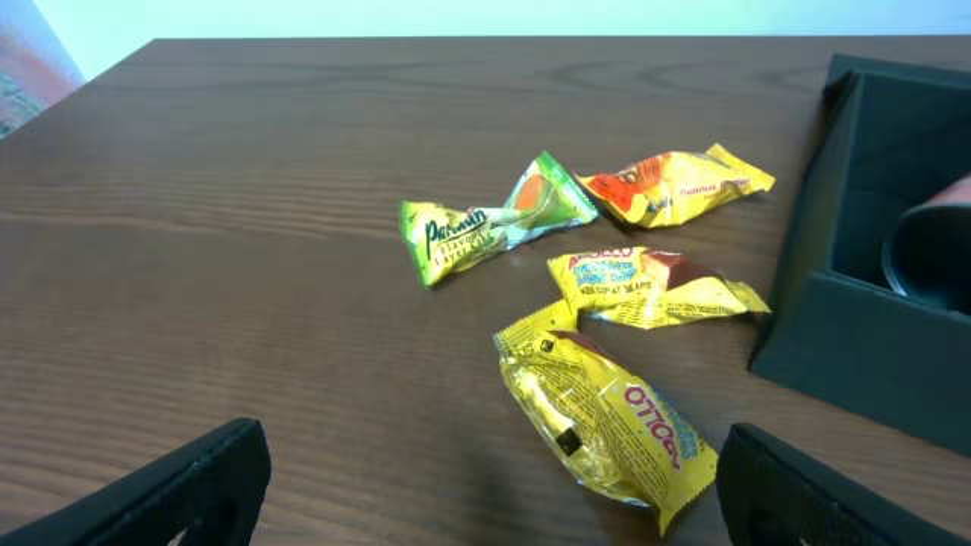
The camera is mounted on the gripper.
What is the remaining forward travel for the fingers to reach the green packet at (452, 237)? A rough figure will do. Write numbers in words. twenty centimetres
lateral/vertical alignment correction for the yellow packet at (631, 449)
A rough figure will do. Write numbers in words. right: six centimetres, down: eight centimetres
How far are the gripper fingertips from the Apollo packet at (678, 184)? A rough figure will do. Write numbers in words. twenty-six centimetres
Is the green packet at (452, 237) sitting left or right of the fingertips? left
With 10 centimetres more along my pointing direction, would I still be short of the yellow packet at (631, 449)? nope
